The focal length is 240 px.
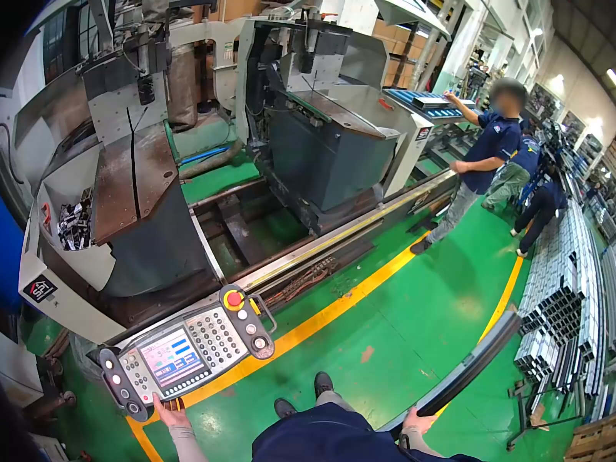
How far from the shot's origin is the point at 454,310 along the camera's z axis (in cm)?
180.2

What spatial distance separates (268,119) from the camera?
56.03 inches

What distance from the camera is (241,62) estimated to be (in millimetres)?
1336

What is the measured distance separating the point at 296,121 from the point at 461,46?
7899 mm

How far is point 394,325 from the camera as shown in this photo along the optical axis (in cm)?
162.0

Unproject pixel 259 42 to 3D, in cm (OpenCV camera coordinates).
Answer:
(-36.7, -127.1, 121.0)

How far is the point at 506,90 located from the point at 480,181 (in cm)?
77.6

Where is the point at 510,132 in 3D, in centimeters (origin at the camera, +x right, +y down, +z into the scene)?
(142.7, -72.3, 112.2)

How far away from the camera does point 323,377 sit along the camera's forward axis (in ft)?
4.30

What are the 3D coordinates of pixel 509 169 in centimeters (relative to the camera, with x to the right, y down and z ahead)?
(310.8, -99.1, 262.0)

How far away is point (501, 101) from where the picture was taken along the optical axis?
44.04 inches

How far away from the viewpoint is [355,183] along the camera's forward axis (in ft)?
3.85

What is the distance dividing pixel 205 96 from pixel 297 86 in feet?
6.85

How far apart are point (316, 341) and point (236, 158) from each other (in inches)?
88.35

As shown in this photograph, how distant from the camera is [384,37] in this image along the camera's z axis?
353.1 cm

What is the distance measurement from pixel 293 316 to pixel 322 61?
5.278 feet

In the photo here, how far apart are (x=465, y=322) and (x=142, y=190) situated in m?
2.43

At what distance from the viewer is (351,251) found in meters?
1.76
